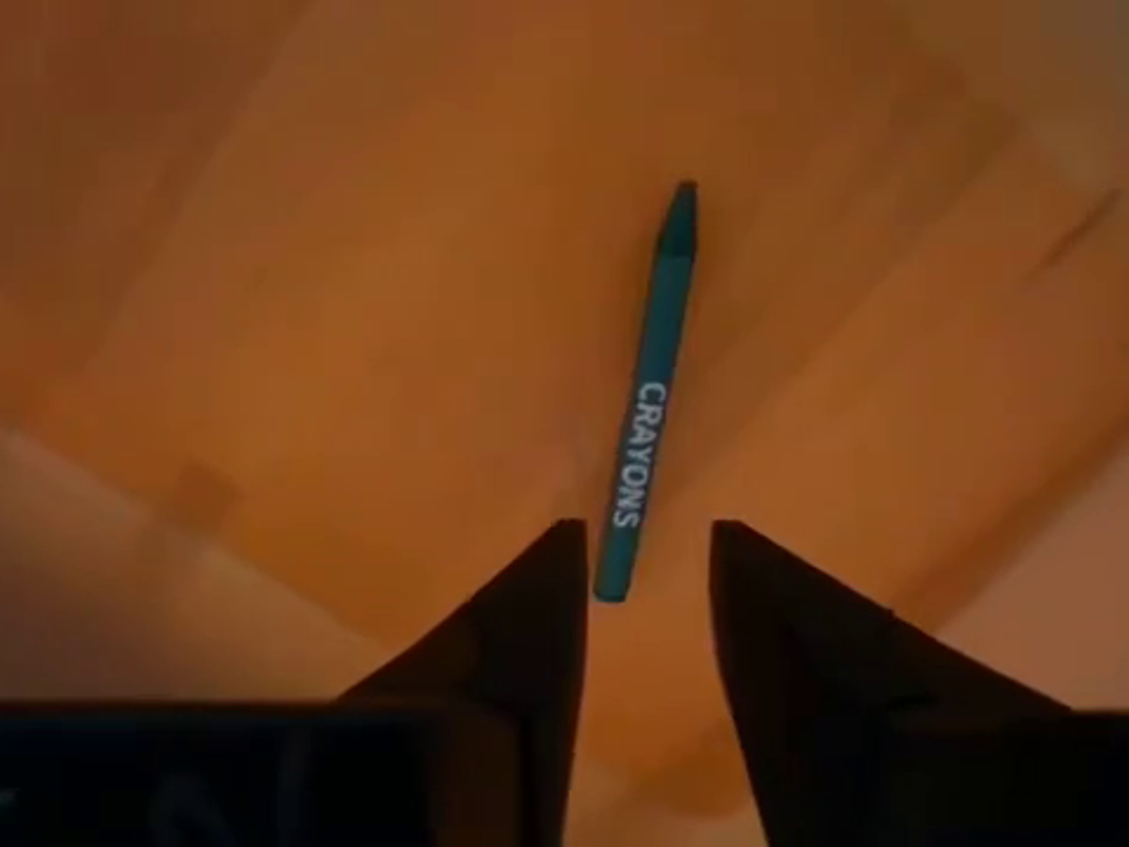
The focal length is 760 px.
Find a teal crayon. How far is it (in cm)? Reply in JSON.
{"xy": [647, 408], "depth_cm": 14.9}
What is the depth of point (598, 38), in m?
0.131
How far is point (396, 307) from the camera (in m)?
0.148
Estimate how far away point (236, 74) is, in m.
0.134
